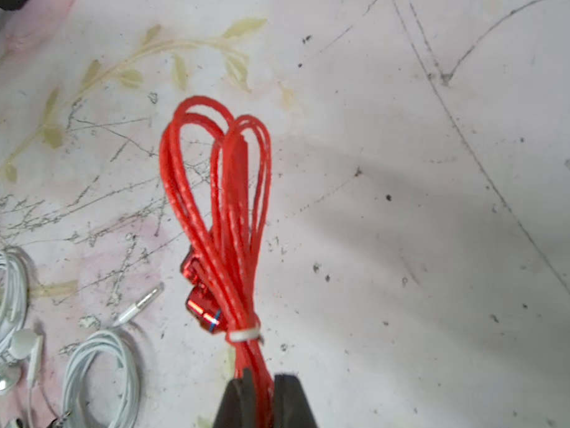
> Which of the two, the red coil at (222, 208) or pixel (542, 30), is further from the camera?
pixel (542, 30)
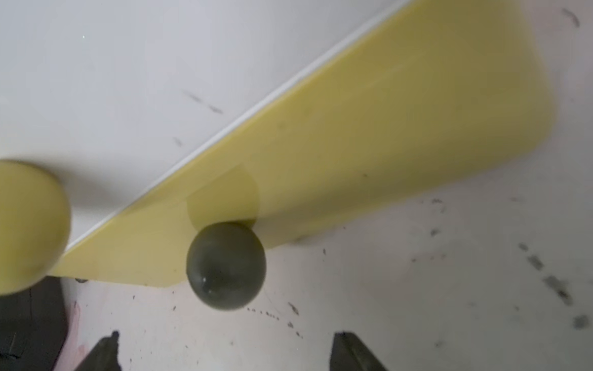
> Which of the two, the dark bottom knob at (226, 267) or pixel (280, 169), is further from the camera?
dark bottom knob at (226, 267)
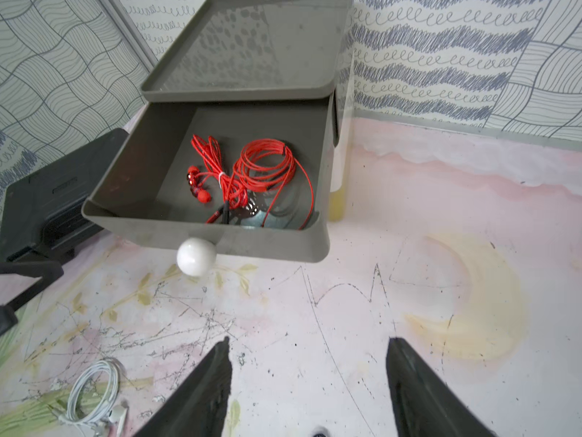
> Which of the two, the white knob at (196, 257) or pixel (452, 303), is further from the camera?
pixel (452, 303)
